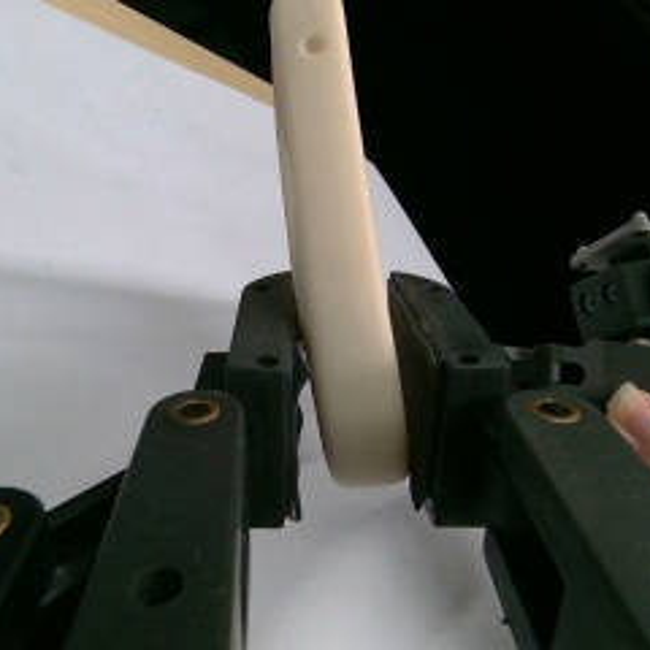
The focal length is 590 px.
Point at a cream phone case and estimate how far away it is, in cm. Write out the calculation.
Pixel: (337, 264)
Opposite edges: (291, 248), (374, 235)
Apparent size = √((374 − 291)² + (248 − 235)²) = 84 px
Physical size ≈ 1.4 cm
Depth = focal length × physical size / apparent size = 590 × 1.4 / 84 = 9.8 cm
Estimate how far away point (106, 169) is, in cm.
28.9
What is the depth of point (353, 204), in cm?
10.0
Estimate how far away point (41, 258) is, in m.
0.228
